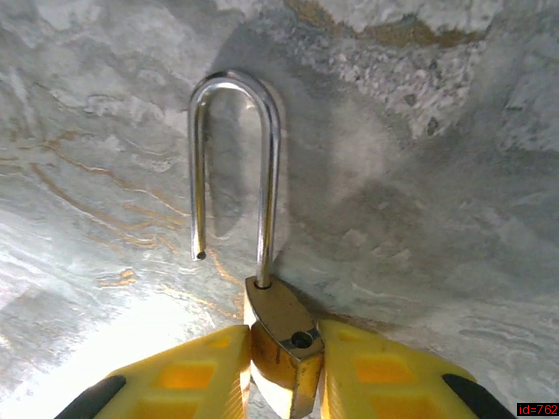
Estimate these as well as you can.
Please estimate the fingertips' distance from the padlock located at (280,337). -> 12 mm
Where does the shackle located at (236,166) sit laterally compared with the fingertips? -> left 12 mm
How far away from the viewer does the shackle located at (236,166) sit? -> 87 mm
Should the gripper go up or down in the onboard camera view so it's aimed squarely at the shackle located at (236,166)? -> up
